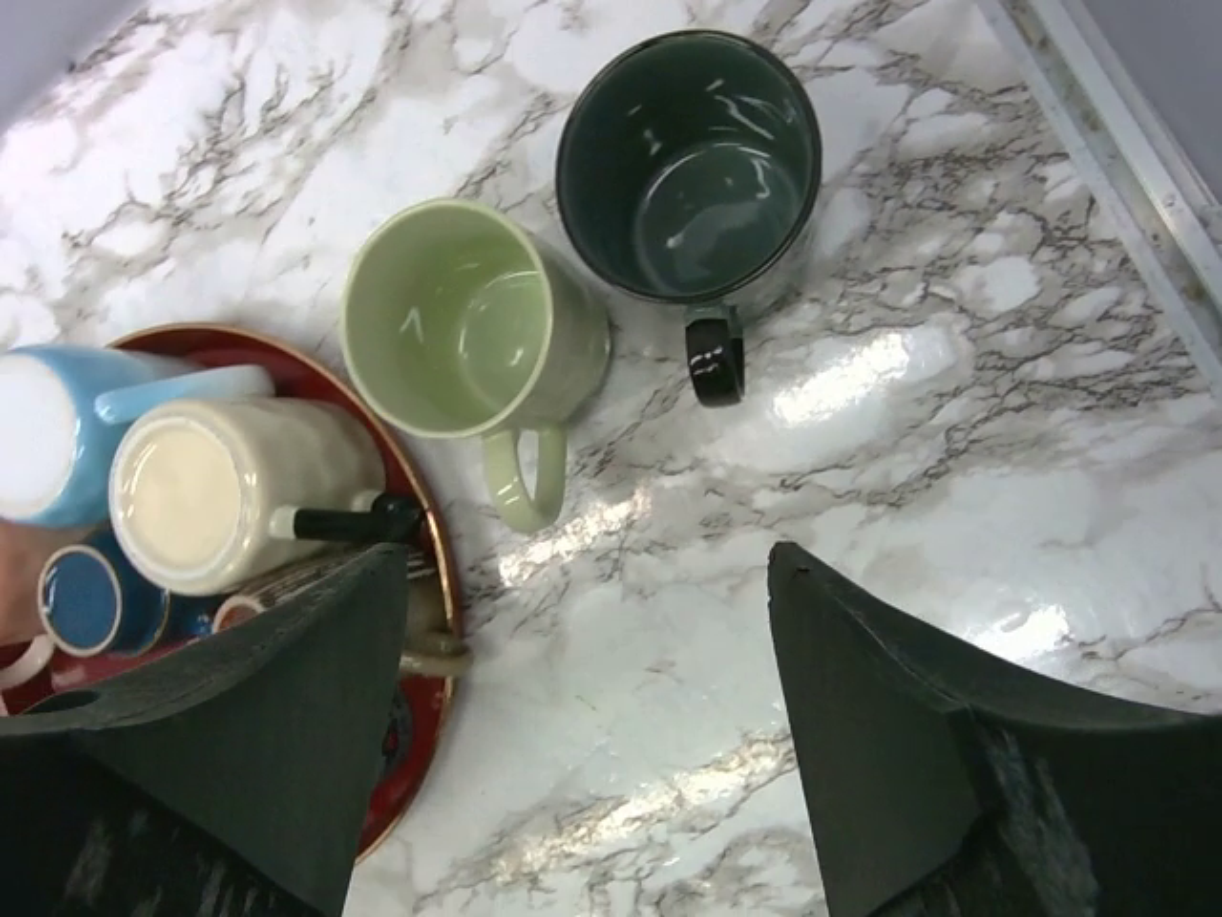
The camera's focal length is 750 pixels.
The span of the cream mug at 210,476 from edge to edge is 7.4 cm.
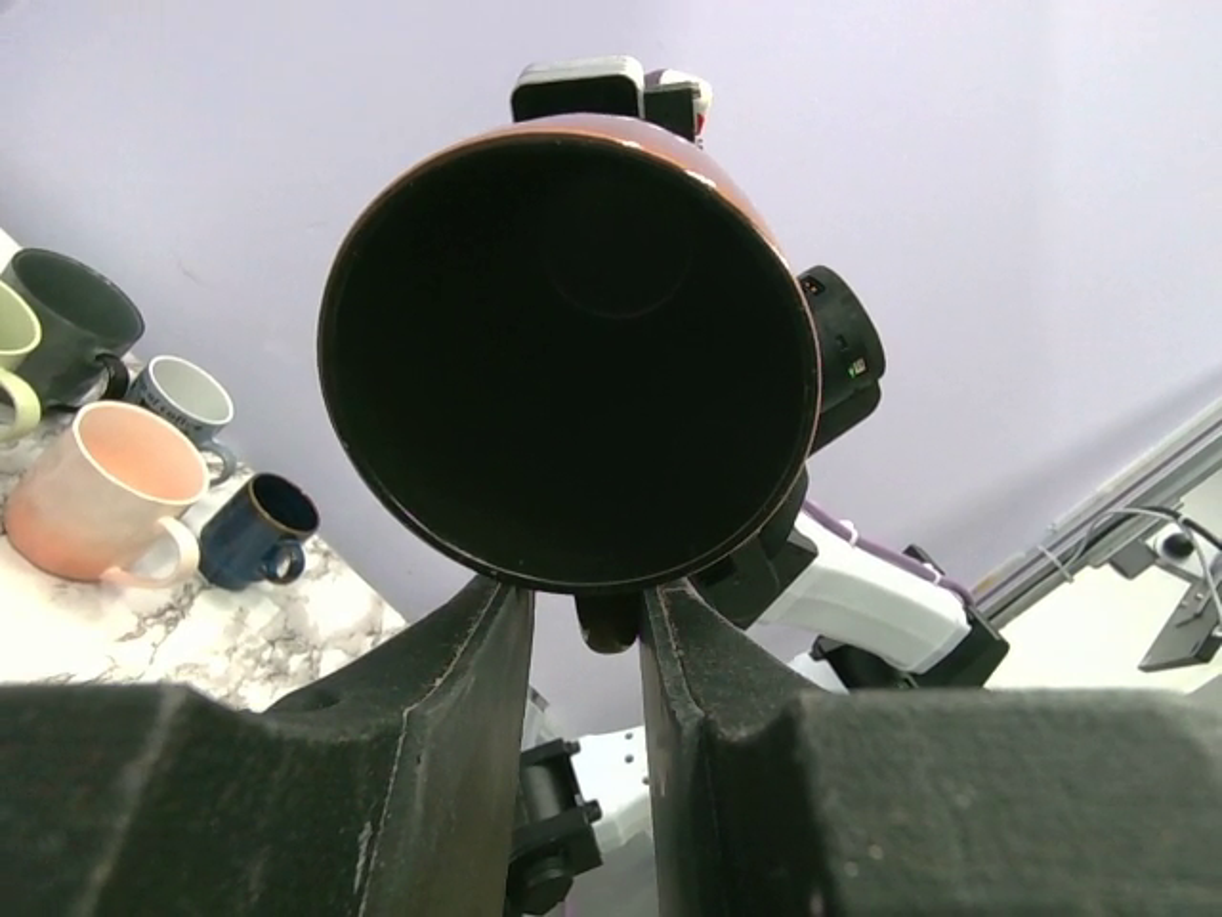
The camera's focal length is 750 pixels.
The span of the brown mug at 569,344 from edge to edge is 6.4 cm.
